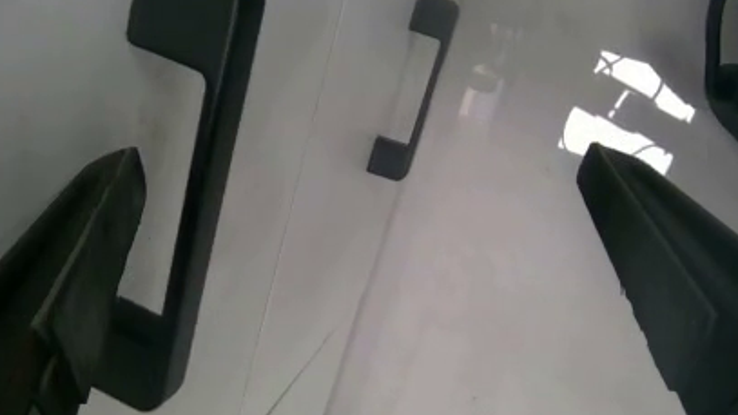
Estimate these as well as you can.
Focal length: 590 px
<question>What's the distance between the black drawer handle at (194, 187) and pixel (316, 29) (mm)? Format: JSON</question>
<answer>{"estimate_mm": 108}</answer>
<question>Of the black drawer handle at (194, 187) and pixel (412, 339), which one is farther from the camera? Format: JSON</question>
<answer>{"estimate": "pixel (412, 339)"}</answer>
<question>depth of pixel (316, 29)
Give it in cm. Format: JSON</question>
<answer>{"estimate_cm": 21.7}</answer>
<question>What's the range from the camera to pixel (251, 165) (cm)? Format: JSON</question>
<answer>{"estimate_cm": 20.4}</answer>
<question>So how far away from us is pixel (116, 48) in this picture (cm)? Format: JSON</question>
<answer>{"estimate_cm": 12.5}</answer>
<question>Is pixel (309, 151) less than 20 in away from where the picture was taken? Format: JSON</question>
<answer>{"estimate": true}</answer>
